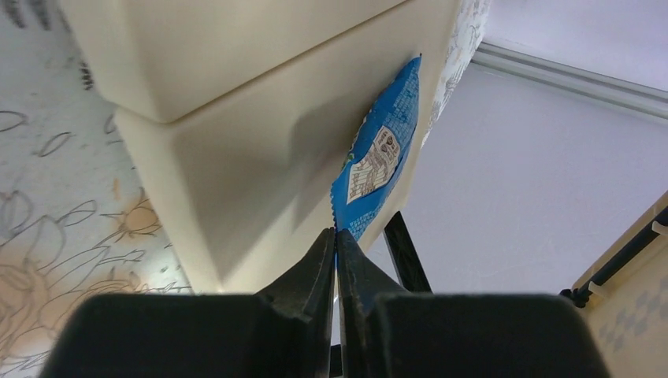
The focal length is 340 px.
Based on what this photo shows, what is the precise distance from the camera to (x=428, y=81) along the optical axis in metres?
0.27

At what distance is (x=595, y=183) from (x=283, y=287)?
21.77 inches

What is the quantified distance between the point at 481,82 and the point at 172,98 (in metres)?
0.58

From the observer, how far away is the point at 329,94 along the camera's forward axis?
0.15m

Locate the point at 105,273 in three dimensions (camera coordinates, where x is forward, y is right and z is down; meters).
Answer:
(0.121, -0.083, 0.029)

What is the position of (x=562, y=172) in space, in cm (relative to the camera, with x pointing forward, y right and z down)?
(49.5, 32.9, -2.9)

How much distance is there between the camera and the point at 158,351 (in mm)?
30

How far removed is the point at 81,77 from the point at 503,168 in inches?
20.95

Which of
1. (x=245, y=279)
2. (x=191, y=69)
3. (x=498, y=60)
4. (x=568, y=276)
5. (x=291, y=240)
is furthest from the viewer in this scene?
(x=498, y=60)

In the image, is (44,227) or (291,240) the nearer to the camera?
(44,227)

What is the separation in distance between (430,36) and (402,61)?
3.9cm

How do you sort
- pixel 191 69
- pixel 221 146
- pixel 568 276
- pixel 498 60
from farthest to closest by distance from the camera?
1. pixel 498 60
2. pixel 568 276
3. pixel 221 146
4. pixel 191 69

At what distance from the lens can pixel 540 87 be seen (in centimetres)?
54.3

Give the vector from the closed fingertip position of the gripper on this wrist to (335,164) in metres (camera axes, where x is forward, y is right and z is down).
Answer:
(0.035, 0.000, -0.034)

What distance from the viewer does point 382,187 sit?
0.17 metres

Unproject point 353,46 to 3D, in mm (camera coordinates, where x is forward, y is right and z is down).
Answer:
(147, 7, -64)

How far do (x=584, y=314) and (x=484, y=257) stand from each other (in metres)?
0.17

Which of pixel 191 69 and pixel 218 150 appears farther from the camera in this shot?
pixel 218 150

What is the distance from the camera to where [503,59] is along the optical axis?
555mm

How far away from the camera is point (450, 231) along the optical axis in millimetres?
497

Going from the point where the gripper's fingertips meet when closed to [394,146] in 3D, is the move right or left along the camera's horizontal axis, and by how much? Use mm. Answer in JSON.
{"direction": "right", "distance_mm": 30}

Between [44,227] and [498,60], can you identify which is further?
[498,60]

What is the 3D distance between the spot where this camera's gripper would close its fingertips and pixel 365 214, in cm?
2.1

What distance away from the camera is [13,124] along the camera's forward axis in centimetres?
8.1

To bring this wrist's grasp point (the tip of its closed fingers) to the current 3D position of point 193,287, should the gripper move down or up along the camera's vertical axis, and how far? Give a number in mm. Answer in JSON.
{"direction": "down", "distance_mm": 24}

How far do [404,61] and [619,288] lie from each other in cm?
25.7

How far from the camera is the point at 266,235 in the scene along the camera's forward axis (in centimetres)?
15.1
